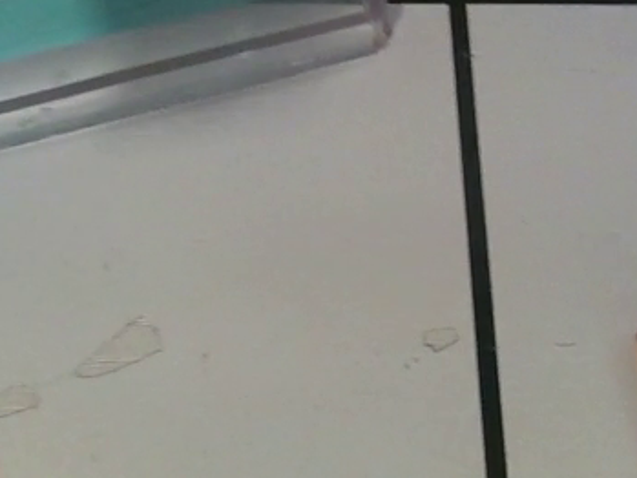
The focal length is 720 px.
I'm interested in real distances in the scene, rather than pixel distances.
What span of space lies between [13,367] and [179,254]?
0.113ft

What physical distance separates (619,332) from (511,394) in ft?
0.077

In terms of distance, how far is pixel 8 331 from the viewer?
5.10 inches

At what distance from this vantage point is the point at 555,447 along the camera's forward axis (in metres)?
0.128

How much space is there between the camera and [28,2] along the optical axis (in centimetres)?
12.1

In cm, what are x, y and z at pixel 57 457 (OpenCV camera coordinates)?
(-4.4, 3.7, 12.5)

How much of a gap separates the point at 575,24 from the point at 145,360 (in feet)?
0.354

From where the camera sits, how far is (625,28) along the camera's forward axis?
0.480 feet

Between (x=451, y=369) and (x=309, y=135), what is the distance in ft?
0.168

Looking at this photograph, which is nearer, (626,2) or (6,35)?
(6,35)

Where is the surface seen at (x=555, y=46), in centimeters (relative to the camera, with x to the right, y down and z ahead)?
(4.9, -4.0, 14.5)

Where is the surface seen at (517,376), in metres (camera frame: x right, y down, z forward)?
(0.036, 0.025, 0.130)

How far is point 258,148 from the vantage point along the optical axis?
13.8cm

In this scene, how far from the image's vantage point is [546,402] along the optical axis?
129 millimetres

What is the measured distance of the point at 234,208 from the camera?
0.136 meters

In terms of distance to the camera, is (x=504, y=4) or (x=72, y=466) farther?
(x=504, y=4)

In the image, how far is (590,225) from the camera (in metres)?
0.137

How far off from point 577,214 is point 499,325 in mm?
27

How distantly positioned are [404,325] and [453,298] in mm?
11

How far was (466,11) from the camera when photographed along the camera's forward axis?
146 millimetres

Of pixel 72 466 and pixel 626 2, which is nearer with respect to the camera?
pixel 72 466
